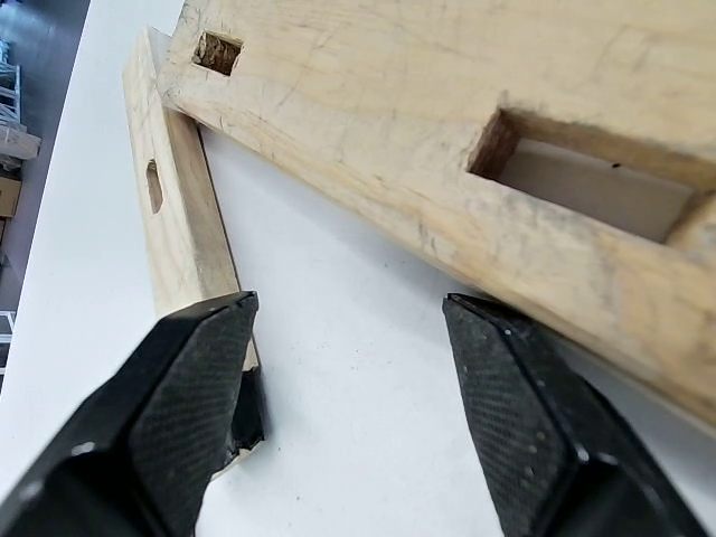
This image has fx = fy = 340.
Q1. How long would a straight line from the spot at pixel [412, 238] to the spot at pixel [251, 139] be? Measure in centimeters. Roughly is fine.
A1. Somewhere around 7 cm.

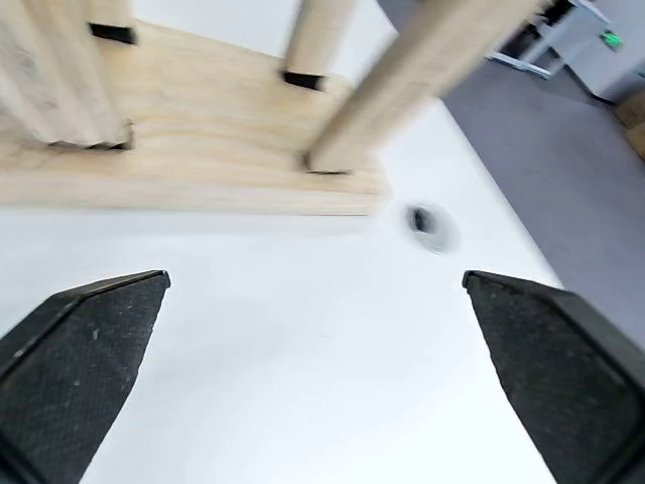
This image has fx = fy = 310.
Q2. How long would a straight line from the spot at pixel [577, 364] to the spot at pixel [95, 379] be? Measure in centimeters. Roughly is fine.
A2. Somewhere around 10 cm.

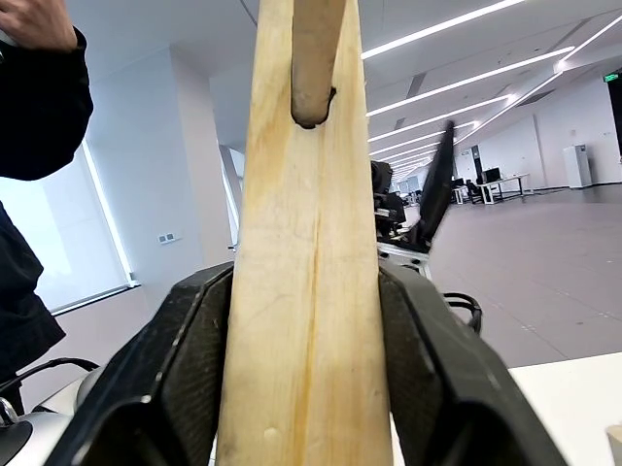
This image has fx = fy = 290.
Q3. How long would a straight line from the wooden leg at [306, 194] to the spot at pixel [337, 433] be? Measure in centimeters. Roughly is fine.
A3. Somewhere around 6 cm.

